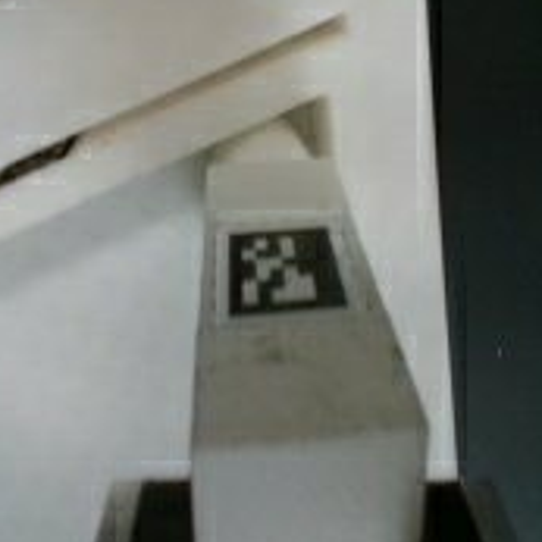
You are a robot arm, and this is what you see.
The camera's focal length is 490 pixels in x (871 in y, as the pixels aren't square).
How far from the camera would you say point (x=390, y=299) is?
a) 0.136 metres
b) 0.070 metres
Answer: a)
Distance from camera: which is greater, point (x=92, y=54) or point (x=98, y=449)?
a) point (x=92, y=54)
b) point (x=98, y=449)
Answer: b)
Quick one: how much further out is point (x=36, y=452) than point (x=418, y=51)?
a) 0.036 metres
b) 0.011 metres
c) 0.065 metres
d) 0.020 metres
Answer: a)
